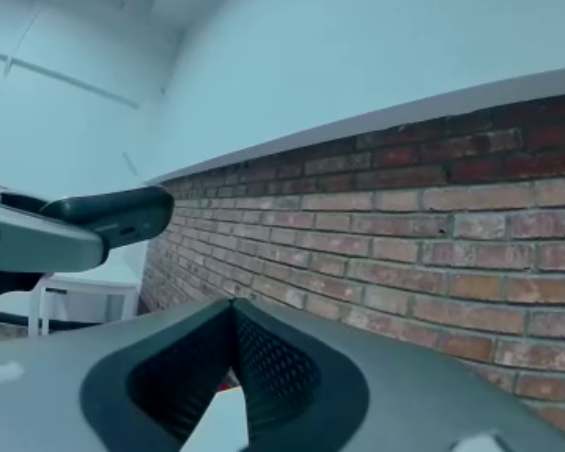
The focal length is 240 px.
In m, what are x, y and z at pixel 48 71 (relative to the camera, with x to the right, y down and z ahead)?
(-1.937, -1.252, 1.124)

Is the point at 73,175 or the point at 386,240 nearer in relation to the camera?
the point at 386,240

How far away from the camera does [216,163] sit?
1.013 meters

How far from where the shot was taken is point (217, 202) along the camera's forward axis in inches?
44.70

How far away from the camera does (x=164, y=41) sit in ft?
5.938

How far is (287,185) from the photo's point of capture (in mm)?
829

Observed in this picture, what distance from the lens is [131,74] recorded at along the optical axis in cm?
165.5

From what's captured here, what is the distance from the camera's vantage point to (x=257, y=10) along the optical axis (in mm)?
899

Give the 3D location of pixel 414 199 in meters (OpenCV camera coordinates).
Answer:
(0.312, -0.055, 0.541)

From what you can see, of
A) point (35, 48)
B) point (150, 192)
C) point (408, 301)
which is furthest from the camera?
point (35, 48)

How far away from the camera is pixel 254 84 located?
81.0 centimetres

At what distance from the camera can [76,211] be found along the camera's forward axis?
0.371 feet

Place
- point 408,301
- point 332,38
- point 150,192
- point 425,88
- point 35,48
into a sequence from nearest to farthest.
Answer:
point 150,192 → point 425,88 → point 408,301 → point 332,38 → point 35,48

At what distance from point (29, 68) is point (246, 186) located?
2196 mm

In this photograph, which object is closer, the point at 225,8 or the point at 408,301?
the point at 408,301

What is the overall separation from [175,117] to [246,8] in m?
0.865

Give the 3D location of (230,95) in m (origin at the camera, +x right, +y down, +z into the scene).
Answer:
(-0.217, -0.577, 0.932)

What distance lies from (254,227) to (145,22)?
2.519 meters

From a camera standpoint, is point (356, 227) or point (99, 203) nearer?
point (99, 203)

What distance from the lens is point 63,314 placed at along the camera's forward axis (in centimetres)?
146.7

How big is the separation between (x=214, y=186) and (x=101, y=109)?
4.889ft

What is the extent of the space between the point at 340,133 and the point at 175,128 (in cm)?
124.4

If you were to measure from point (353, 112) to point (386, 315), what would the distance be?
1.557 feet
